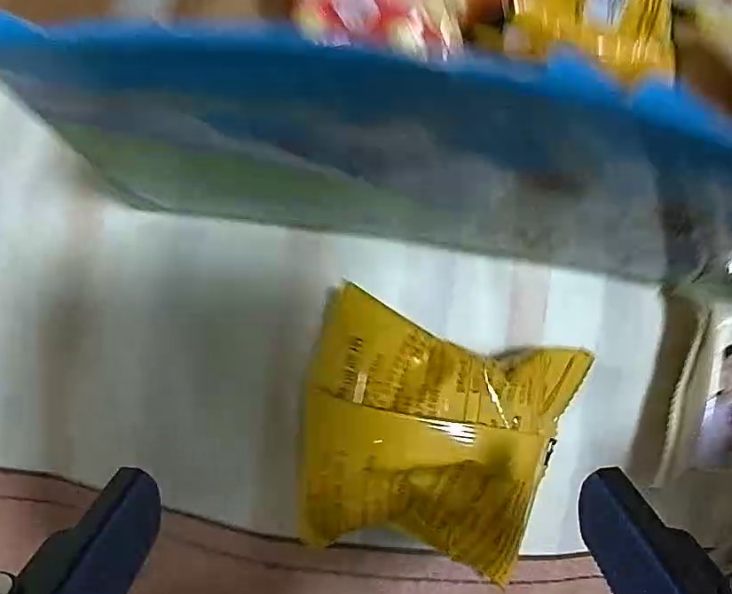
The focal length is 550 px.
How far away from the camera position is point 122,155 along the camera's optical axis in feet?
0.351

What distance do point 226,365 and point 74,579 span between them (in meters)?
0.084

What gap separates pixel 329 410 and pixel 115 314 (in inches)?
2.63

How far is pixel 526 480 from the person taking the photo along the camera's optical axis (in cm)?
14.5

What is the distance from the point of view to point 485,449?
0.145m

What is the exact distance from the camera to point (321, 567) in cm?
14.3

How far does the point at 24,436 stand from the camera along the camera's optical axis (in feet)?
0.458

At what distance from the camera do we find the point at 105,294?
0.145 metres

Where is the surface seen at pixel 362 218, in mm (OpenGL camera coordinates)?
(-1, 19, -134)

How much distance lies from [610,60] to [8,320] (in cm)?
20.3

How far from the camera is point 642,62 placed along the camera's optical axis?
0.493ft

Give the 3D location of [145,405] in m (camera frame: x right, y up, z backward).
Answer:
(-0.062, -0.030, -0.144)

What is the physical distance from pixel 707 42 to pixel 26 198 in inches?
9.33

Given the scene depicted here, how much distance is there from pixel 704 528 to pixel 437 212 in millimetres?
137

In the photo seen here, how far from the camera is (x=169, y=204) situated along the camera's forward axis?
0.461 feet

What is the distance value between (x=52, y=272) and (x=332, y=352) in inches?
3.41

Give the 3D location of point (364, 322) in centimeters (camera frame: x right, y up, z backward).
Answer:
(0.0, -0.7, -14.8)

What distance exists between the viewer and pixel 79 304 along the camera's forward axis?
144mm
